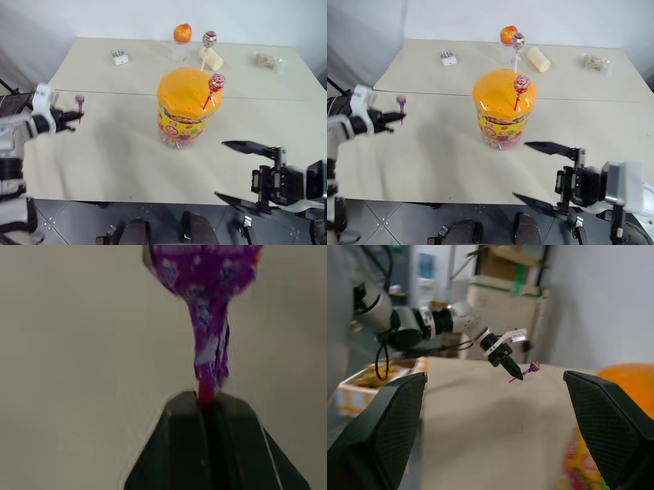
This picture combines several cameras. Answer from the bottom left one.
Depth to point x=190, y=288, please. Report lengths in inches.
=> 3.5 inches
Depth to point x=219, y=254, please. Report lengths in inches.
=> 3.3 inches
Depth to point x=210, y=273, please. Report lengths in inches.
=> 3.4 inches
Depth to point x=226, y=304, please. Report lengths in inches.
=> 3.5 inches
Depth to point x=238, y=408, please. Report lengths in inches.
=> 3.0 inches
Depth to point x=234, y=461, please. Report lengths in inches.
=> 2.6 inches
